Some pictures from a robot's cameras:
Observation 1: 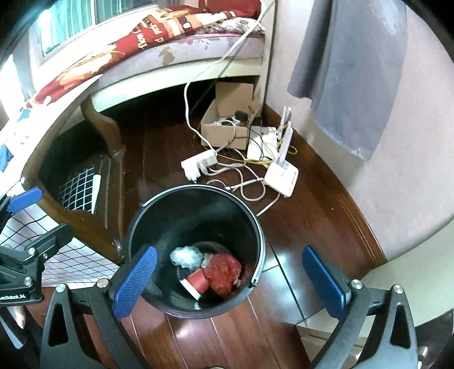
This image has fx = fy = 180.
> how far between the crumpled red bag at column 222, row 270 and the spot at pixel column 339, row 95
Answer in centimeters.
It comes to 47.2 cm.
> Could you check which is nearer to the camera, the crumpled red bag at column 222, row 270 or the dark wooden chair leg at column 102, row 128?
The crumpled red bag, it seems.
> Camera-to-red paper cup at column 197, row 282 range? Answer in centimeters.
Roughly 39.2 cm.
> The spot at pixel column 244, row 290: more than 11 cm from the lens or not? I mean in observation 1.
yes
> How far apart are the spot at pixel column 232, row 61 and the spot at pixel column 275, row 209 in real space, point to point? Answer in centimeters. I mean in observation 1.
approx 65.2 cm
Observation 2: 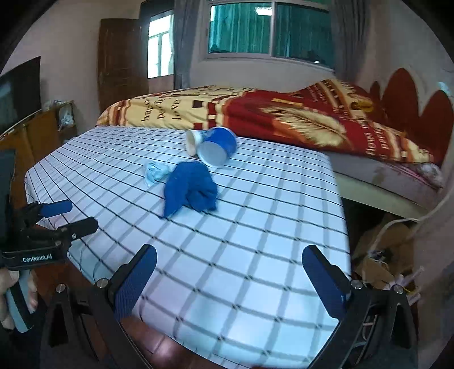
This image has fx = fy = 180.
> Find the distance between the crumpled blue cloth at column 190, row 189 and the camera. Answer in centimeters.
Around 25.8 cm.
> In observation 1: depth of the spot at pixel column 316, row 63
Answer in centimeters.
Estimated at 30.2 cm.
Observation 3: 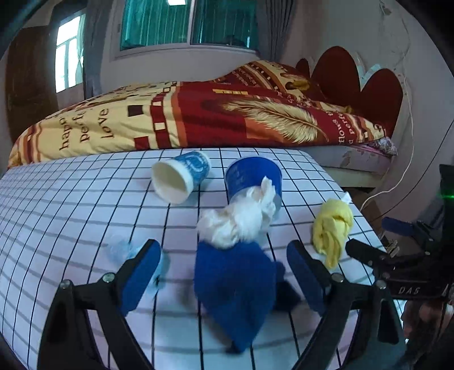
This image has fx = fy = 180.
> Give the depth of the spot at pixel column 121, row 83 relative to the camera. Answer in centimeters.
It's roughly 134.5 cm from the lens.
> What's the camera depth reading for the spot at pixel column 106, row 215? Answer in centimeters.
Depth: 22.5 cm.
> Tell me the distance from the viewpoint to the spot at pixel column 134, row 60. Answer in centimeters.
Around 124.3 cm.
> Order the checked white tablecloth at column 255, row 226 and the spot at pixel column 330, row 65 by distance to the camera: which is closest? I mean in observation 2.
The checked white tablecloth at column 255, row 226, I think.
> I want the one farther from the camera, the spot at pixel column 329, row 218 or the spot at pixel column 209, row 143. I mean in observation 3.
Probably the spot at pixel column 209, row 143.
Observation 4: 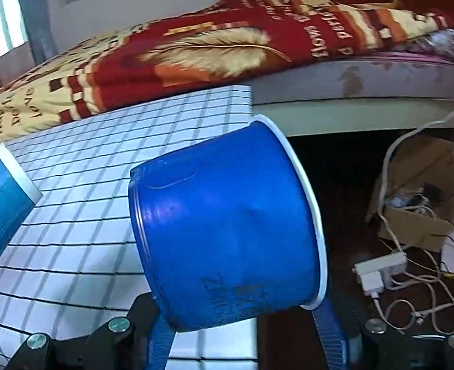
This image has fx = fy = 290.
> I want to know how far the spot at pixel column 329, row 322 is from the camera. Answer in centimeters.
About 8.1 cm.
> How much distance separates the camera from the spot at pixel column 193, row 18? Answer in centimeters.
99.1 cm.
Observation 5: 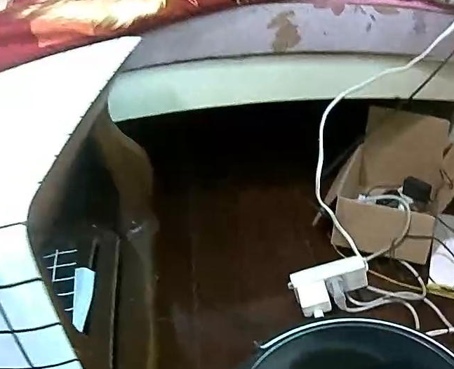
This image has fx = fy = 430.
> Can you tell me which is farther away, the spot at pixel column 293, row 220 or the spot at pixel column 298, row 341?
I think the spot at pixel column 293, row 220.
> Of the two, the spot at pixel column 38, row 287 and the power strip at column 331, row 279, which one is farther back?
The power strip at column 331, row 279, it's more distant.
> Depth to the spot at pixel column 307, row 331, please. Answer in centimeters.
Approximately 38.1 cm.
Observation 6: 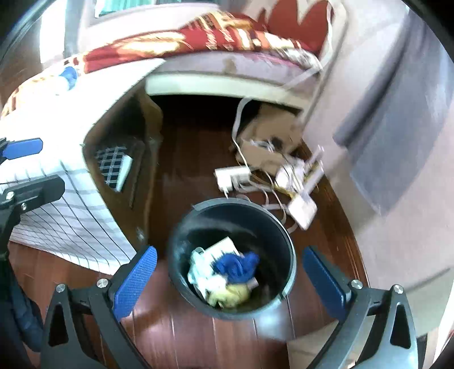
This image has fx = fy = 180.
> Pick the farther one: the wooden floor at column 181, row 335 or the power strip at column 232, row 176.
The power strip, by depth.
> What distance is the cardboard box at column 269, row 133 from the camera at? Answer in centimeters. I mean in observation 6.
88.5 cm or so.
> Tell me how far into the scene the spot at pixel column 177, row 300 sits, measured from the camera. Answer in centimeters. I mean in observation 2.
15.4 cm or so.
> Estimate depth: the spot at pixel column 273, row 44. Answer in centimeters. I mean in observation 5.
Maybe 77.5 cm.
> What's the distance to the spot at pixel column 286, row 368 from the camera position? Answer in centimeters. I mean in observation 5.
38.7 cm, roughly.
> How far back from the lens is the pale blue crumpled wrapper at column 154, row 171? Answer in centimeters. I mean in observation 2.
Close to 32.7 cm.
